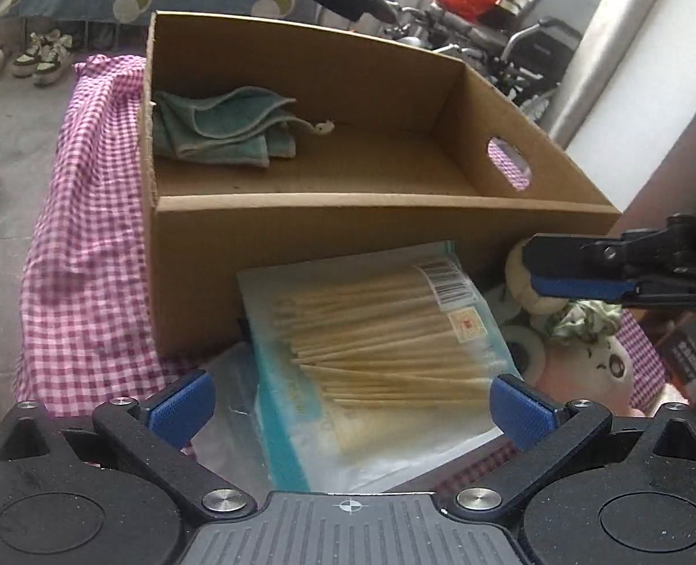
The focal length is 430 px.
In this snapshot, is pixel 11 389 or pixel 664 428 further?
pixel 11 389

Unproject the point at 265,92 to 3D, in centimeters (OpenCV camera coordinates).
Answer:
(-8.0, -18.2, 38.0)

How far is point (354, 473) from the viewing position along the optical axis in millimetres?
157

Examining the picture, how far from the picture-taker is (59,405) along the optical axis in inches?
7.08

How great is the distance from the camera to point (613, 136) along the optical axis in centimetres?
92.0

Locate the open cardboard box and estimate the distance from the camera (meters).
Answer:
[351,219], 0.193 meters

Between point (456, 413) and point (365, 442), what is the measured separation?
0.141 ft

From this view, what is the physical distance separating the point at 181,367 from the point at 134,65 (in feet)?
1.213

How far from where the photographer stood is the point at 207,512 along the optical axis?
0.182ft

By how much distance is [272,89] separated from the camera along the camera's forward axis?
39.4cm

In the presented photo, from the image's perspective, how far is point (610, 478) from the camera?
57 millimetres

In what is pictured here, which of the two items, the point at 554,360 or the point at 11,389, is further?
the point at 11,389

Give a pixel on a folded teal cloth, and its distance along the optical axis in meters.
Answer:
[221,127], 0.341 meters

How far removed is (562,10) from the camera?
124.4 cm

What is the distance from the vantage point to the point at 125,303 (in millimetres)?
237

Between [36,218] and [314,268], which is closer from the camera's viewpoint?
[314,268]

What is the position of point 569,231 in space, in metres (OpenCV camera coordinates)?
(0.166, -0.038, 0.292)

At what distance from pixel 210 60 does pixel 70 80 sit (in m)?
1.257

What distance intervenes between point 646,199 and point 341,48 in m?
0.935
